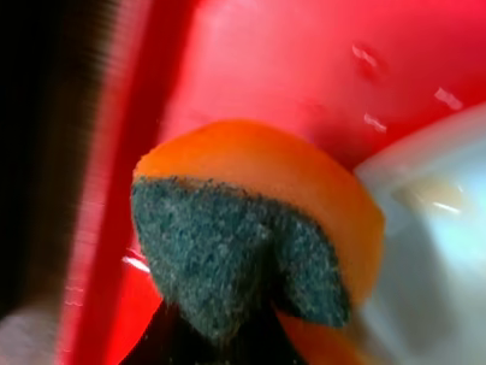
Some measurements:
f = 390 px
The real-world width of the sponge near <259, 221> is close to 3.7 cm.
